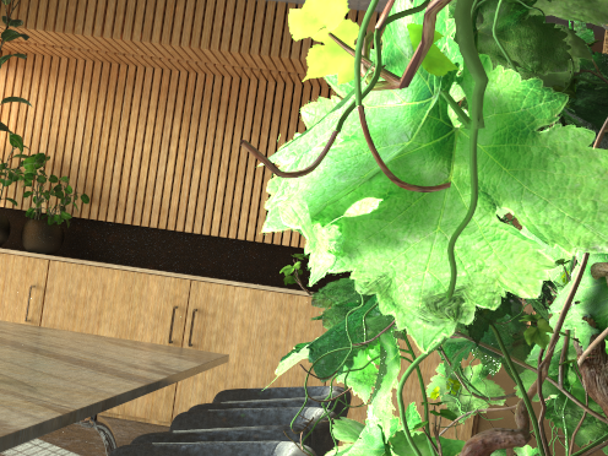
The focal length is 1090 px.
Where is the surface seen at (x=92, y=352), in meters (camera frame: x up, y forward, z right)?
(-0.55, 4.77, -0.94)

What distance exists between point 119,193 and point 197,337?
5.77ft

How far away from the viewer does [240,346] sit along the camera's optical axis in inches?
352

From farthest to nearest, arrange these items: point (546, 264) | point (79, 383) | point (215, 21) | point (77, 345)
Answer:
point (215, 21) → point (77, 345) → point (79, 383) → point (546, 264)

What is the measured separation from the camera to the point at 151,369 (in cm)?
440

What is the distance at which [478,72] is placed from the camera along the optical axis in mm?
223

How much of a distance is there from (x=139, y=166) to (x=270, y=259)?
1446 millimetres

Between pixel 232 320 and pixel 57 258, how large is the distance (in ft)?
5.21

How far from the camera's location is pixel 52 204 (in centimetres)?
968

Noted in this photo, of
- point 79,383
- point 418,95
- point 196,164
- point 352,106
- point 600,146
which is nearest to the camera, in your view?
point 352,106

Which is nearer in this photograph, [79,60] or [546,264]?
[546,264]

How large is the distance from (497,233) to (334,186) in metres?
0.05

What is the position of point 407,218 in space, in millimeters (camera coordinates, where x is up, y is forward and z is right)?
(2, 296, 28)

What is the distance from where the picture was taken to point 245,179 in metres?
9.84

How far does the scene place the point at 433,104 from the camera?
29cm

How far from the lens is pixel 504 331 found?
1358 mm

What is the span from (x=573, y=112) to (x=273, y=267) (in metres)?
8.87

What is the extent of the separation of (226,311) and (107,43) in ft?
7.92

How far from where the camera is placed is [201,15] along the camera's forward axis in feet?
28.2

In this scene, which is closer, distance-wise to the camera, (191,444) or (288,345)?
(191,444)

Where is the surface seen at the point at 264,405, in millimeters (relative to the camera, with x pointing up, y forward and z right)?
(-701, 4284, -158)

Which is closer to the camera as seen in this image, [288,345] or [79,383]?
[79,383]

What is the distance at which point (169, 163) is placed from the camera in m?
9.71
